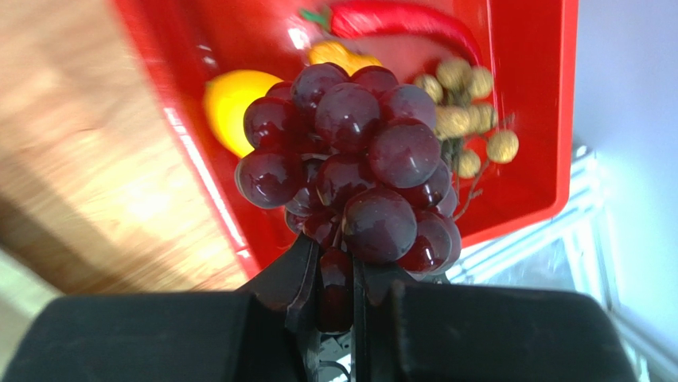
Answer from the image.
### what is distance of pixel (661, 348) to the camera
17.6 inches

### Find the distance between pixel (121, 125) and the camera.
11.4 inches

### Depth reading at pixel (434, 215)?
4.4 inches

